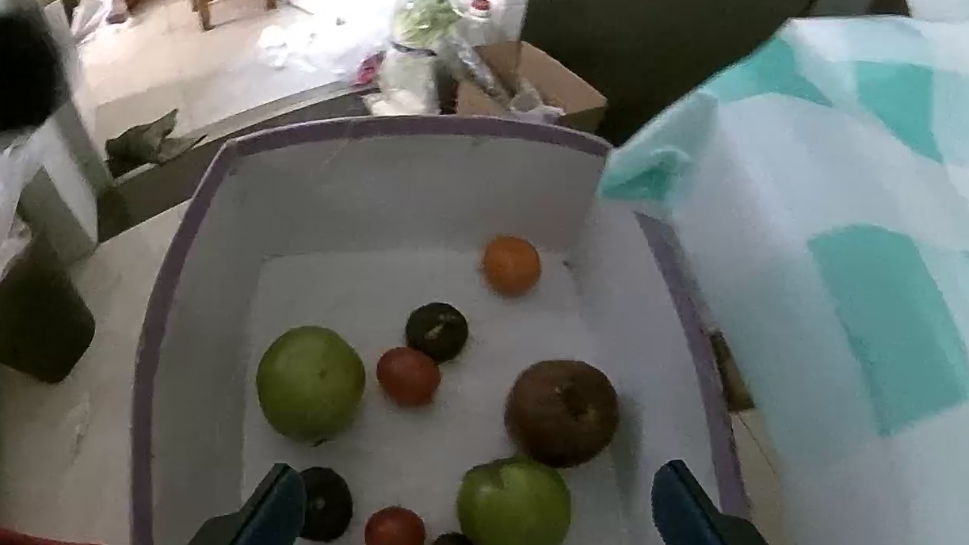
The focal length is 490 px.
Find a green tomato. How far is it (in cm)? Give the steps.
Pixel: (514, 502)
Opposite edges: (461, 523), (570, 496)
Span in pixels = √((570 − 461)² + (523 − 496)²) = 112 px
Real span ≈ 6.0 cm
Distance from the camera = focal length × real span / span in pixels = 490 × 6.0 / 112 = 26.2 cm
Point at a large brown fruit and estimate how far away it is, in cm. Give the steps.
Pixel: (562, 406)
Opposite edges: (505, 413), (618, 413)
Span in pixels = 618 − 505 = 113 px
Real span ≈ 6.6 cm
Distance from the camera = focal length × real span / span in pixels = 490 × 6.6 / 113 = 28.6 cm
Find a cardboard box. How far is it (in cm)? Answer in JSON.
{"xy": [514, 59], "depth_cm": 97.9}
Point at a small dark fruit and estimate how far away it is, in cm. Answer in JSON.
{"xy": [329, 502], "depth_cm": 25.4}
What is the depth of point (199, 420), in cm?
23.2
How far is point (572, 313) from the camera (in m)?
0.363
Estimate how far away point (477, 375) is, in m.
0.331
